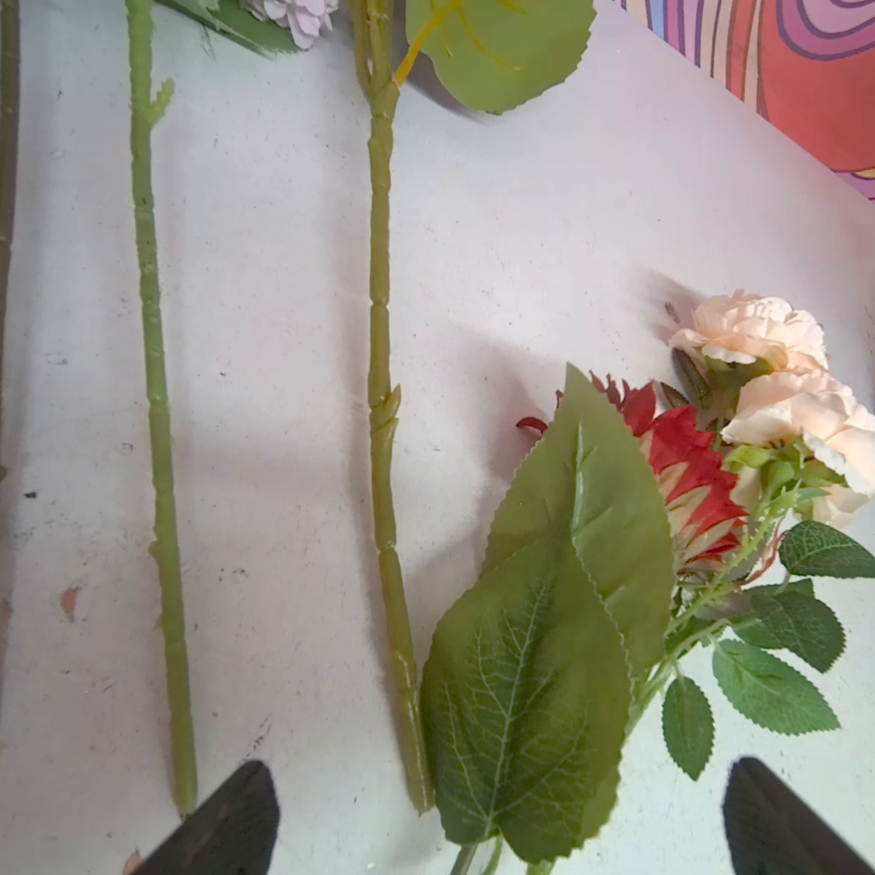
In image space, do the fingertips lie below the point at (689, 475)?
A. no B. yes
B
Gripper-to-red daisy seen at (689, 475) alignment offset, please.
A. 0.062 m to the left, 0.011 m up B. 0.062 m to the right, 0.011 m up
B
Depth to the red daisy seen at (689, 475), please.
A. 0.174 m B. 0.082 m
A
